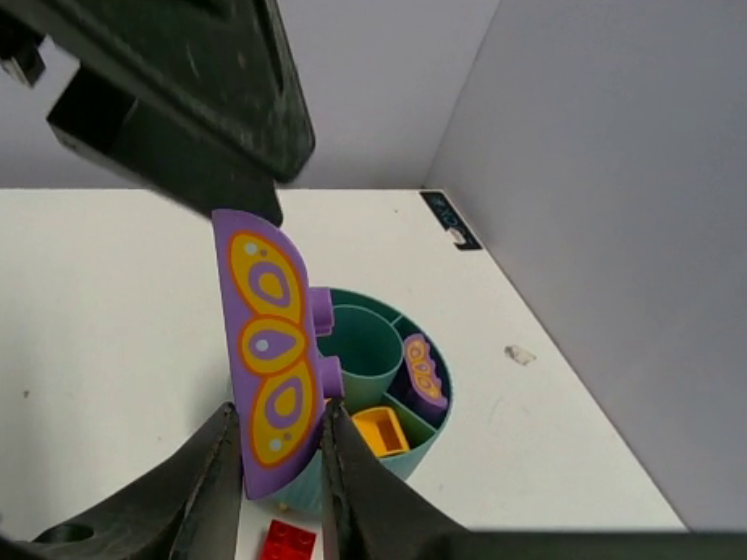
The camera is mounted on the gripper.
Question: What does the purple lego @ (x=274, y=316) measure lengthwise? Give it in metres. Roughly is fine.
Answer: About 0.05 m.

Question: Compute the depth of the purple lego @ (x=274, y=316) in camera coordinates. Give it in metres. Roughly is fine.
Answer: Close to 0.13 m.

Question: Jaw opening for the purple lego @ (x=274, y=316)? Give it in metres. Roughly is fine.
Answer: Around 0.02 m across.

